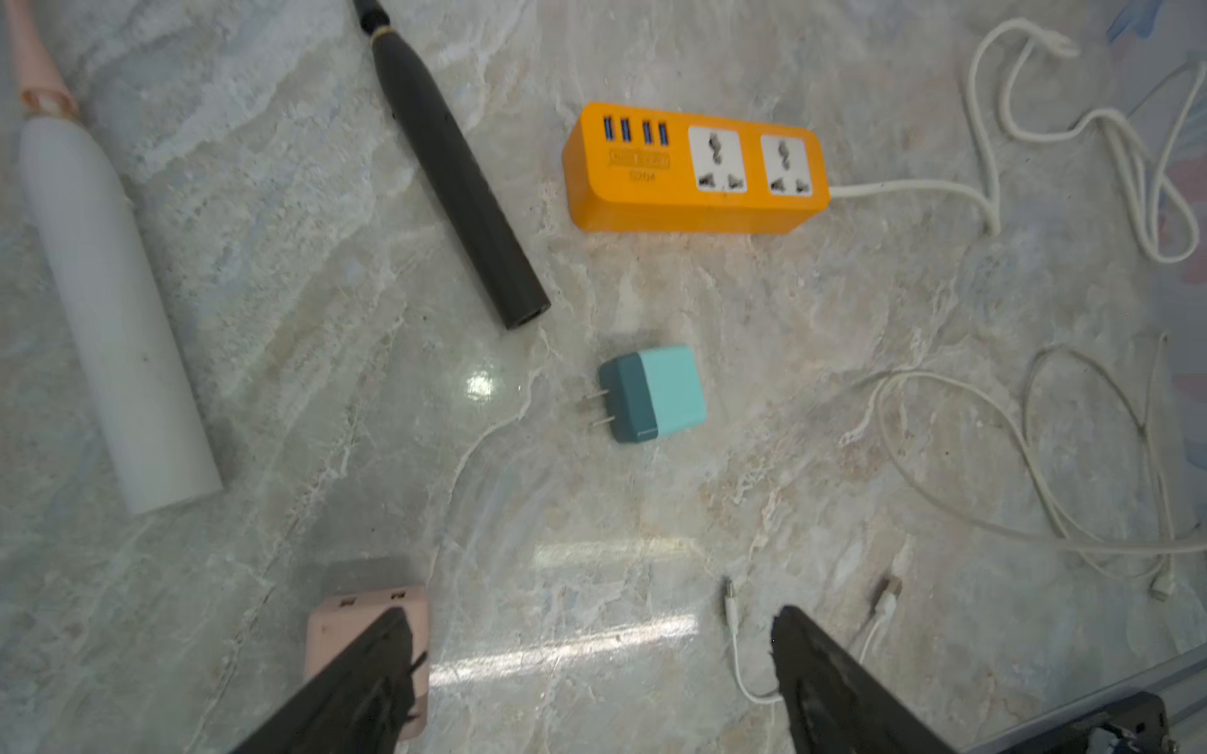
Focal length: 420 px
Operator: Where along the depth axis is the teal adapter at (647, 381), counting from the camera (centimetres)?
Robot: 20.6 centimetres
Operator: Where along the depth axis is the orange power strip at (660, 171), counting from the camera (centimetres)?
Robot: 22.0 centimetres
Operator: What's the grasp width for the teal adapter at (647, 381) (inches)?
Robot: 1.9 inches
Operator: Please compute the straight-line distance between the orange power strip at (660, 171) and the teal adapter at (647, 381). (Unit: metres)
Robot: 0.104 metres
